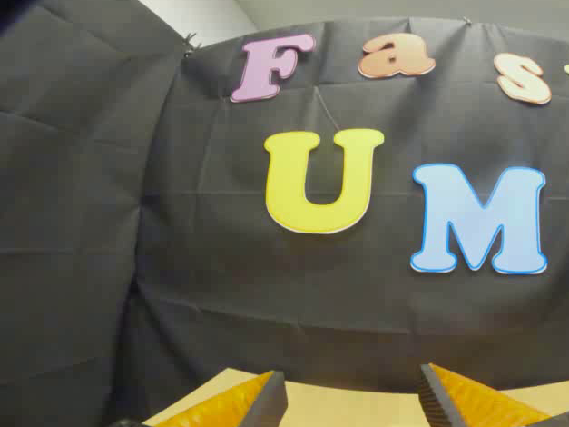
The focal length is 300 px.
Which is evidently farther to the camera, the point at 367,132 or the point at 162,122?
the point at 162,122

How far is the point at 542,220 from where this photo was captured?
0.56 m

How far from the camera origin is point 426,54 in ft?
2.73

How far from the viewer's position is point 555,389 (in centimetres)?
36.9

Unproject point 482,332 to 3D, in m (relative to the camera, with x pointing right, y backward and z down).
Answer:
(0.504, -0.566, 0.350)

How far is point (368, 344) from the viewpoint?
682mm

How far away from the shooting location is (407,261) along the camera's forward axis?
2.300 feet

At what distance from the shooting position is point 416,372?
612 millimetres

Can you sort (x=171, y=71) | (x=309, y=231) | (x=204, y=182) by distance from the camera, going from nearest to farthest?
(x=309, y=231)
(x=204, y=182)
(x=171, y=71)

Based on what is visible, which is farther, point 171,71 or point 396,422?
point 171,71

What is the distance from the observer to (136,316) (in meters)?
0.96

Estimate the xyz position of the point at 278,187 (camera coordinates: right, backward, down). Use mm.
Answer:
(-21, -896, -91)

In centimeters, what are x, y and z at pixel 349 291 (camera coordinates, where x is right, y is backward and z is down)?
(17.1, -73.9, 23.7)

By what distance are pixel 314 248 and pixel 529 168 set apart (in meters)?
0.69

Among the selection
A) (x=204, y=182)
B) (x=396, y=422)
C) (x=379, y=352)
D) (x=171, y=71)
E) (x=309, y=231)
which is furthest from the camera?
(x=171, y=71)

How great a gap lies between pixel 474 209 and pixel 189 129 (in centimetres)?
107.3

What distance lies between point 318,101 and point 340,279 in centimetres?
66.8

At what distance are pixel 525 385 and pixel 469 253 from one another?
0.51 meters

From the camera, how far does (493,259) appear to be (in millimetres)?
602

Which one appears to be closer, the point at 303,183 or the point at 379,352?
the point at 379,352

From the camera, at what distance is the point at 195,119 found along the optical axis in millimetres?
1112

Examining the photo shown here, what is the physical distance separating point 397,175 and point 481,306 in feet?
1.56

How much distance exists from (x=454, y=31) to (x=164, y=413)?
1.68 metres
